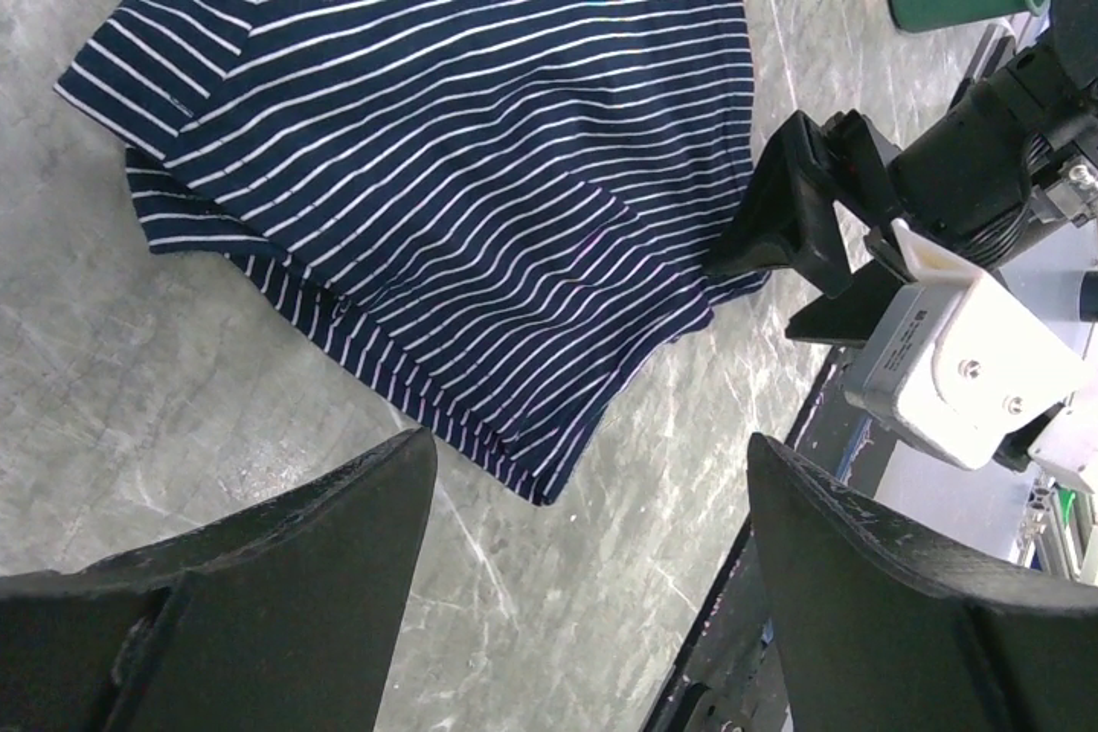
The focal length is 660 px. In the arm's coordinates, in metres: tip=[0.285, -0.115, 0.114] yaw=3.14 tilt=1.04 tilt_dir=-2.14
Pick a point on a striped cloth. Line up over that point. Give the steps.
Striped cloth: at (458, 166)
Where the gripper would land: (393, 403)
Gap right in the picture: about 0.017 m
Gap up in the picture: about 0.080 m
Picture right, in the arm's axes = (cos(yaw), sin(yaw)) = (cos(3.14), sin(3.14)) = (-1.000, 0.002)
Picture up, in the arm's axes = (-sin(yaw), cos(yaw)) = (-0.002, -1.000)
Move = gap right * picture right + gap up * picture up = 0.017 * (-1.000, 0.002) + 0.080 * (-0.002, -1.000) = (-0.017, -0.080) m
Goal = tip + move = (0.285, -0.115) + (-0.017, -0.080) = (0.268, -0.195) m
Distance to move = sqrt((-0.017)^2 + (-0.080)^2) = 0.082 m
Lined up before the move (within 0.02 m)? 0.082 >= 0.02, so no
